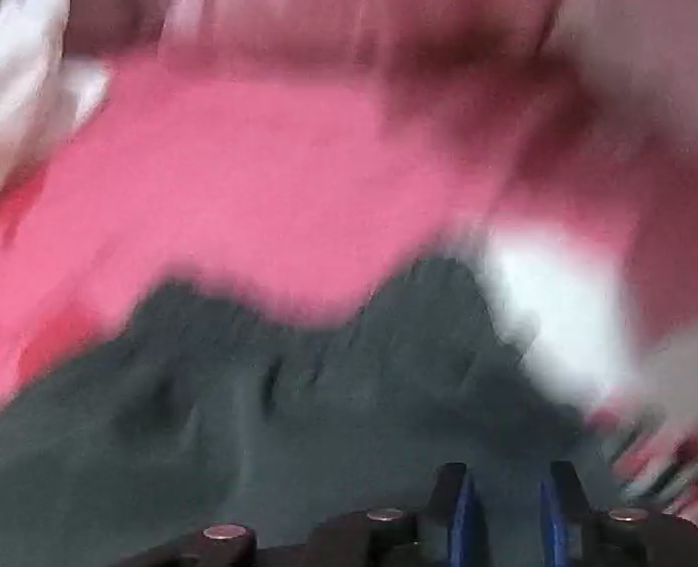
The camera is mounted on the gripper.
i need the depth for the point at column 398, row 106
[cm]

about 38.4 centimeters

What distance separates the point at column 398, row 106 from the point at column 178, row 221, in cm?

about 12.8 centimeters

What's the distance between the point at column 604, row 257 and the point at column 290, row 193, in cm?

about 15.6 centimeters

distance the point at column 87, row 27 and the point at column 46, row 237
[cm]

about 20.2 centimeters

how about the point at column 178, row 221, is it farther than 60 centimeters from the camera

no

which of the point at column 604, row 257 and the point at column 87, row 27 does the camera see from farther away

the point at column 87, row 27

